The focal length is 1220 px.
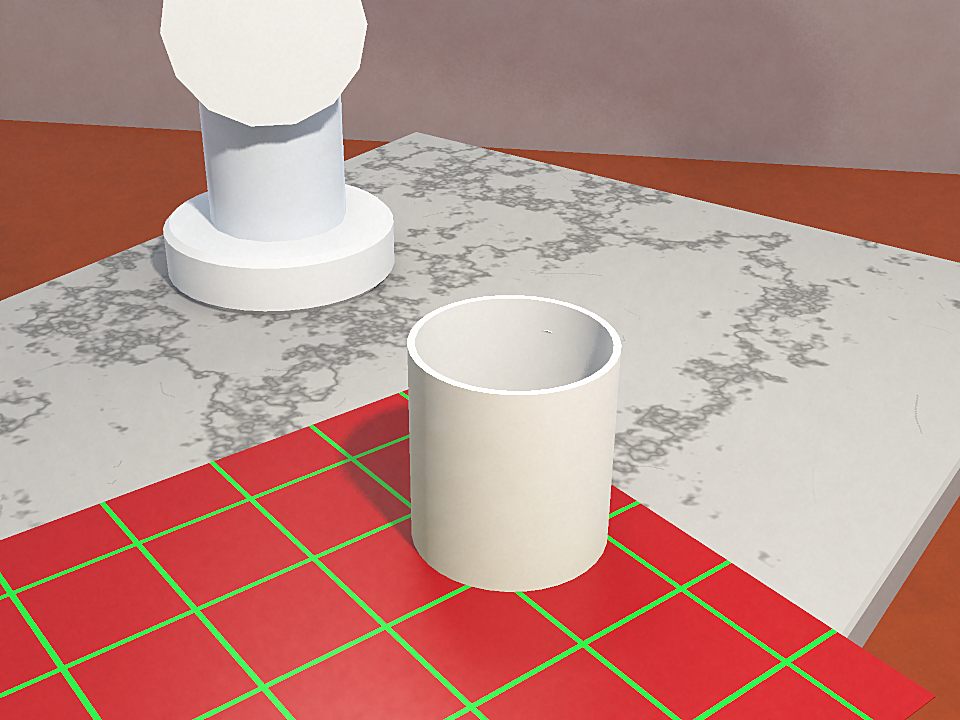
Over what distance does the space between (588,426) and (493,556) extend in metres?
0.066

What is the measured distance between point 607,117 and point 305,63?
310.6 centimetres

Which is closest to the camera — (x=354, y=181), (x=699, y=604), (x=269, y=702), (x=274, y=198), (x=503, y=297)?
(x=269, y=702)

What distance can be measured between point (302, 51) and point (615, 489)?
0.289 m

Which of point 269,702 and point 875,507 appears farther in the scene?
point 875,507

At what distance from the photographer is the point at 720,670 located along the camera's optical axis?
17.84 inches

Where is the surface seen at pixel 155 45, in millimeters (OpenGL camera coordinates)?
(-1006, 975, -3772)

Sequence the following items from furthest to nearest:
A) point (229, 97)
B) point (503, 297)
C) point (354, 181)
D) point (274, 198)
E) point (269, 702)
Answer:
point (354, 181)
point (274, 198)
point (229, 97)
point (503, 297)
point (269, 702)

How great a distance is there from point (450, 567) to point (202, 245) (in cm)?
30.3

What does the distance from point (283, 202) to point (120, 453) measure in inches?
7.66

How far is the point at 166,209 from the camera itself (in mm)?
3293

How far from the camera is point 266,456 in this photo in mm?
577

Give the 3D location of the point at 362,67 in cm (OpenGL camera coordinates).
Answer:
(-35.8, 89.1, -370.7)

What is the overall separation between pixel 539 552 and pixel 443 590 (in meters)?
0.043

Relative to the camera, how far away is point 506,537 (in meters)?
0.479

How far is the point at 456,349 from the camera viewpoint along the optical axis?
52.3cm

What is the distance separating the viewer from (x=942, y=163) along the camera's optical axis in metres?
3.584

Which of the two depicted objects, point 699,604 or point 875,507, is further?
point 875,507

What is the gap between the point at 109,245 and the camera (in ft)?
10.089

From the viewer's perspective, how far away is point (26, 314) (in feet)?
2.323

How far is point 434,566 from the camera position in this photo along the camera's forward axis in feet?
1.651

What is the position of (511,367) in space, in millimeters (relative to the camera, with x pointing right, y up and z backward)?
(14, -3, -536)
